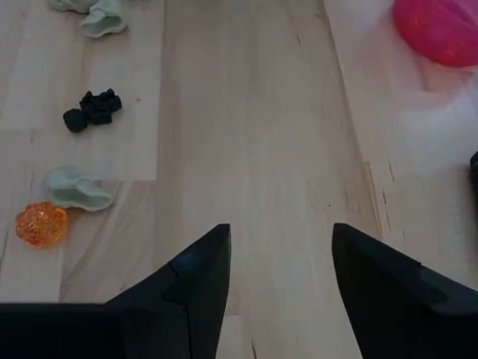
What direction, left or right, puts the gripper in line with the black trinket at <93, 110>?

left

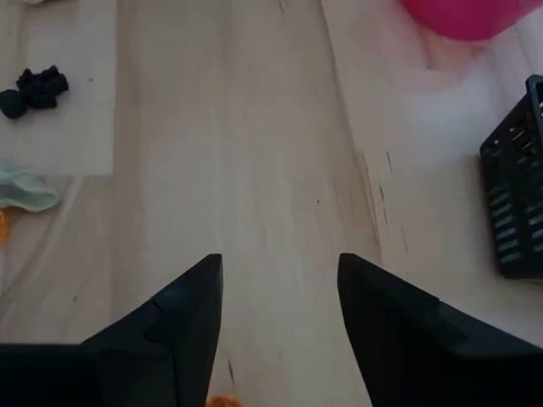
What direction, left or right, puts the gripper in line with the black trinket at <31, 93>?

left

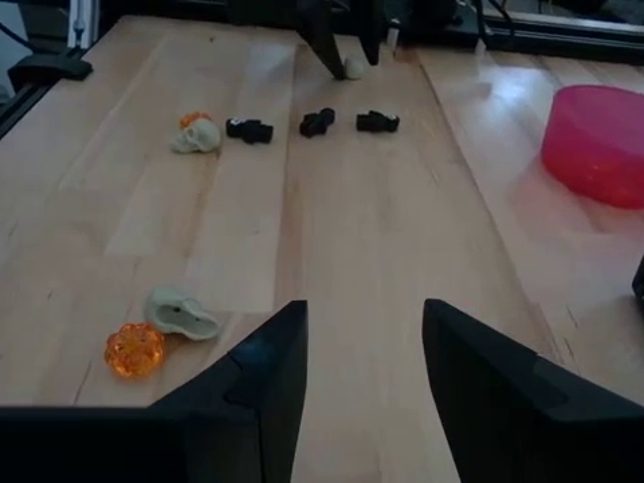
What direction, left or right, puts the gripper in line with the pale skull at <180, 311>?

left

